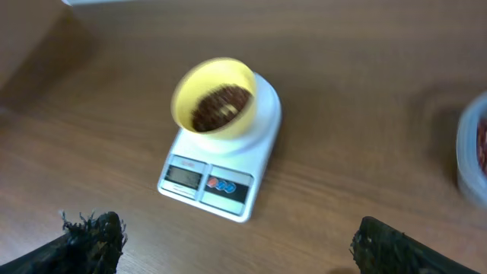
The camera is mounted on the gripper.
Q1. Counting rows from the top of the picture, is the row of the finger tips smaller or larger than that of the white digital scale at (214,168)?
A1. larger

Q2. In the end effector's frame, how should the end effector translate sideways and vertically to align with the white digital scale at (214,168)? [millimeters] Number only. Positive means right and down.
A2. -40, 117

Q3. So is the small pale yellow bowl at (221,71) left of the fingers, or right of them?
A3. left

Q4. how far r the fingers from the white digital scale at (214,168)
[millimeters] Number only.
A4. 261

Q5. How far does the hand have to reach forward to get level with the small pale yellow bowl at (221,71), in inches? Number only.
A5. 11.9

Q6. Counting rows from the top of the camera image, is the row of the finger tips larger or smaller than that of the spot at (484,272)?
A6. smaller

